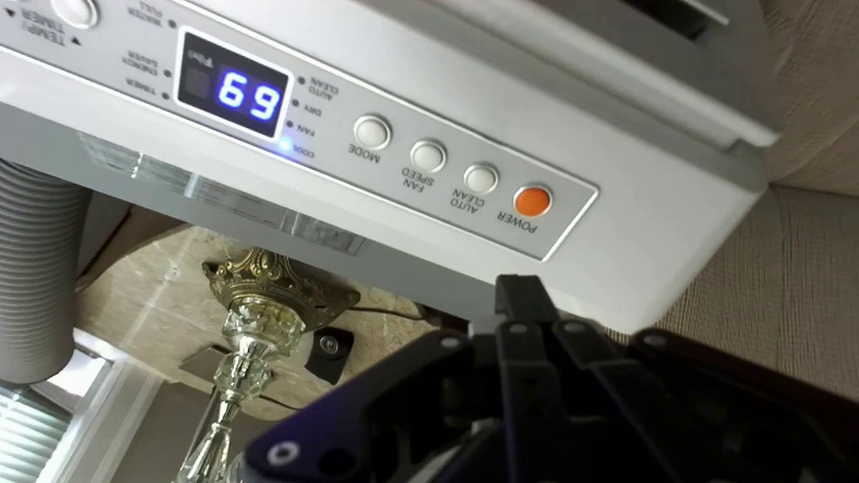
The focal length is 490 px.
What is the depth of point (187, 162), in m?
0.22
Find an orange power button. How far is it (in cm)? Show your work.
Position in the image: (532, 200)
Endpoints: (514, 202), (550, 202)
Apparent span = 550 - 514 = 36 px
Physical span ~ 1.7 cm
Depth = focal length * physical span / apparent span = 490 * 1.7 / 36 = 23.1 cm
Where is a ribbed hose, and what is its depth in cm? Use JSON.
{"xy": [37, 267], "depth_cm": 69.8}
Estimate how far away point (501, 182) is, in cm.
22.0
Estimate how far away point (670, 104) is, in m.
0.21
